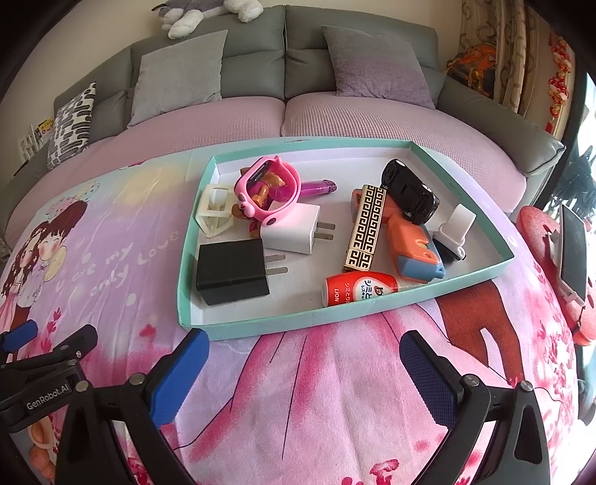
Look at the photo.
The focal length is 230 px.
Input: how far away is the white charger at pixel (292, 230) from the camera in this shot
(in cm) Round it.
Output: 18 centimeters
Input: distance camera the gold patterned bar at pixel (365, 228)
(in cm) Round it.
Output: 18 centimeters
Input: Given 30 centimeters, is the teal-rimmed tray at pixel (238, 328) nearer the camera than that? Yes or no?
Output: yes
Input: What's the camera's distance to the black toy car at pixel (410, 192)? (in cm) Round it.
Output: 18 centimeters
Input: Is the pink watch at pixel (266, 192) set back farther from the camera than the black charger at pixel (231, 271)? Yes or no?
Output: yes
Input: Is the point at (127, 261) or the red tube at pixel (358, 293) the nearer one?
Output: the red tube at pixel (358, 293)
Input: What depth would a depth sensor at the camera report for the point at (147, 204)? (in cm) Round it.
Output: 26 centimeters
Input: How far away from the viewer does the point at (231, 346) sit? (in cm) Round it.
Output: 15 centimeters
